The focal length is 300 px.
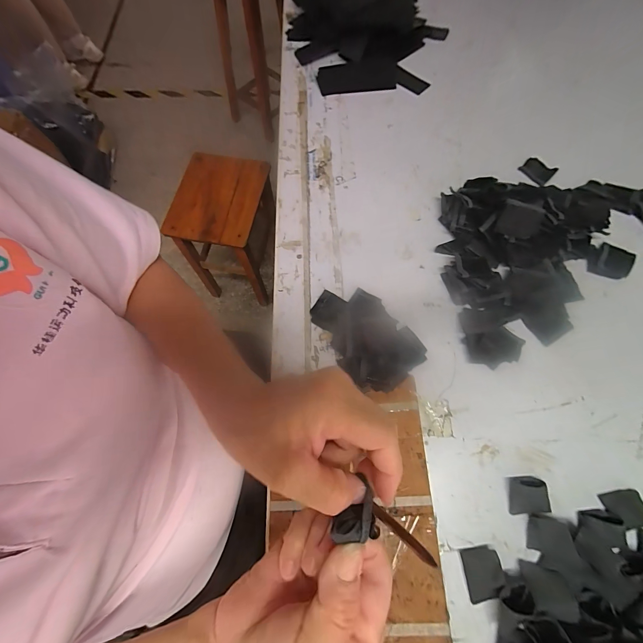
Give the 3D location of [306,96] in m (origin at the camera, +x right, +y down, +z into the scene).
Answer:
(-0.030, -0.453, 0.595)

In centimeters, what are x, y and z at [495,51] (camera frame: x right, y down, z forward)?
(37.1, -57.3, 62.9)

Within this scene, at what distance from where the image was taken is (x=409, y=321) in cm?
41.0

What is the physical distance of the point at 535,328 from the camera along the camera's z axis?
0.41 m

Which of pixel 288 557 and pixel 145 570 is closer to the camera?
pixel 288 557

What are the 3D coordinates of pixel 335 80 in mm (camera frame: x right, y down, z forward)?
(27, -482, 592)

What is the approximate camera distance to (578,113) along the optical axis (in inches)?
21.89

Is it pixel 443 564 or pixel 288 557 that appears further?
pixel 443 564

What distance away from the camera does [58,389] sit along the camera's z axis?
0.538 ft

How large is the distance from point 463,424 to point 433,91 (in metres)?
0.64

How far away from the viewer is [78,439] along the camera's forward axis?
0.571ft

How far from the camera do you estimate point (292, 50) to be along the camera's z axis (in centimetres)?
64.6

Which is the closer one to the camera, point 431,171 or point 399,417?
point 399,417

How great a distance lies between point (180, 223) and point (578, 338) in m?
0.91

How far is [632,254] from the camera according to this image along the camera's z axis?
44.9 cm

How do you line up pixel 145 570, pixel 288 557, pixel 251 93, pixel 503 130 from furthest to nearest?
1. pixel 251 93
2. pixel 503 130
3. pixel 145 570
4. pixel 288 557

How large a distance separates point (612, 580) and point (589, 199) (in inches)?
20.28

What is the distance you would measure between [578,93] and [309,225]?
1.971 ft

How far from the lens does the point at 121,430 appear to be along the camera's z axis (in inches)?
7.82

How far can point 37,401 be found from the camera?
155 mm

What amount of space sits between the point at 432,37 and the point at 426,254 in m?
0.57

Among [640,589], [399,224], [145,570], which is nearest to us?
[145,570]

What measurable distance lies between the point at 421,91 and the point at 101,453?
0.77 m
